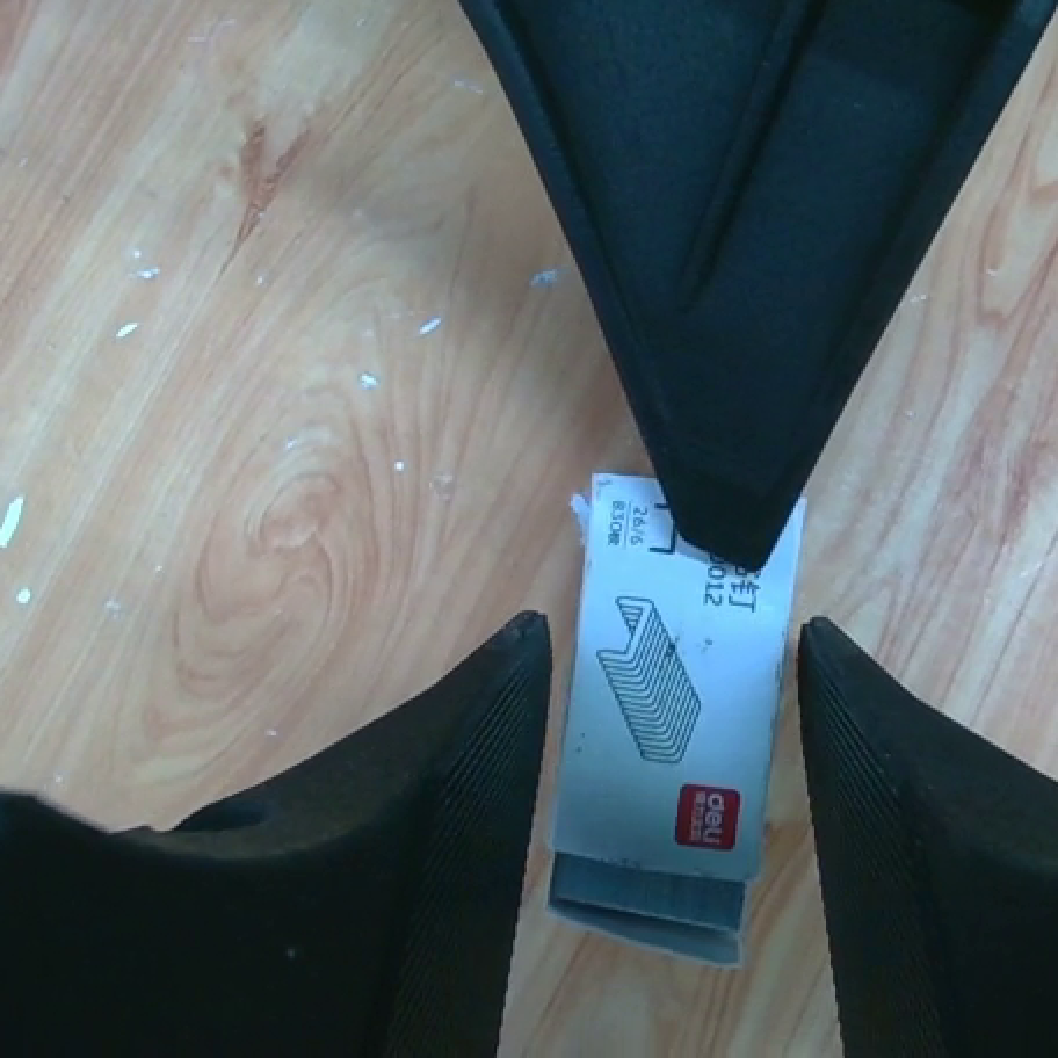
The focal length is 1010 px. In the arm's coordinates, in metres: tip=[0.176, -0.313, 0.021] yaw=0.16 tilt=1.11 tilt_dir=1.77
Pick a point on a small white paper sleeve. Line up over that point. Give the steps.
Small white paper sleeve: at (678, 711)
Going straight down, the gripper lands at: (671, 635)
Offset right in the picture ≈ 0.002 m
Offset up in the picture ≈ -0.011 m
Picture right, in the arm's axes = (cos(yaw), sin(yaw)) = (cos(0.16), sin(0.16)) = (0.987, 0.159)
Picture up, in the arm's axes = (-sin(yaw), cos(yaw)) = (-0.159, 0.987)
Move = offset right × picture right + offset up × picture up = 0.002 × (0.987, 0.159) + (-0.011) × (-0.159, 0.987) = (0.004, -0.011) m
Target = tip + move = (0.176, -0.313) + (0.004, -0.011) = (0.180, -0.324) m
Distance to move = √(0.004² + (-0.011)²) = 0.012 m
Lined up already (within 0.02 m)? 0.012 < 0.02, so yes
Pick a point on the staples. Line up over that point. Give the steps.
Staples: at (662, 912)
Going straight down, the gripper lands at: (671, 635)
Offset right in the picture ≈ 0.000 m
Offset up in the picture ≈ -0.038 m
Picture right, in the arm's axes = (cos(yaw), sin(yaw)) = (cos(0.16), sin(0.16)) = (0.987, 0.159)
Picture up, in the arm's axes = (-sin(yaw), cos(yaw)) = (-0.159, 0.987)
Move = offset right × picture right + offset up × picture up = 0.000 × (0.987, 0.159) + (-0.038) × (-0.159, 0.987) = (0.006, -0.038) m
Target = tip + move = (0.176, -0.313) + (0.006, -0.038) = (0.182, -0.351) m
Distance to move = √(0.006² + (-0.038)²) = 0.038 m
Lined up already (within 0.02 m)? 0.038 ≥ 0.02, so no
